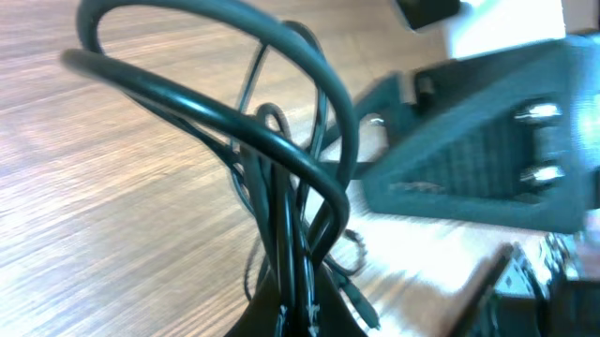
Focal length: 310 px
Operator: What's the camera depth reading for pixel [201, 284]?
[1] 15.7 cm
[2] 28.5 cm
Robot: 2
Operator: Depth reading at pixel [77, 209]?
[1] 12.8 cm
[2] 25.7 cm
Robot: 2
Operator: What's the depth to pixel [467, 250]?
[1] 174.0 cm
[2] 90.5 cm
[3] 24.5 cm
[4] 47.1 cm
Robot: 4
